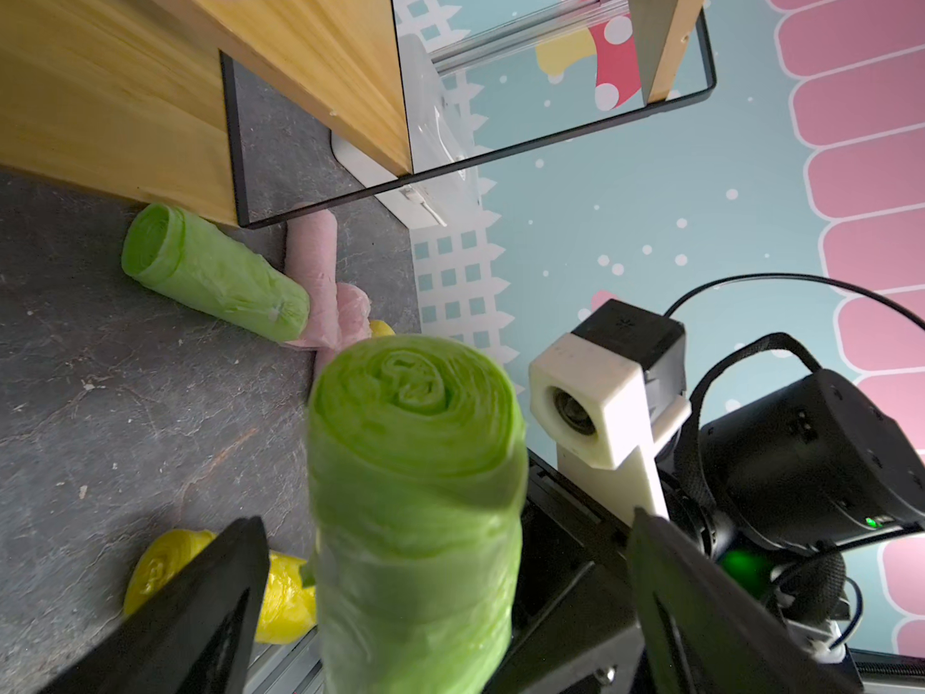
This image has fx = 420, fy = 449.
1. Left or right: which lateral move takes the gripper toward the pale pink roll seen at [313, 229]?
left
2. would the pale pink roll seen at [313, 229] travel farther from the camera or closer to it on its way to the green roll seen at [180, 258]?
closer
3. Which side of the image should the green roll seen at [180, 258] move toward to become horizontally centred?
right
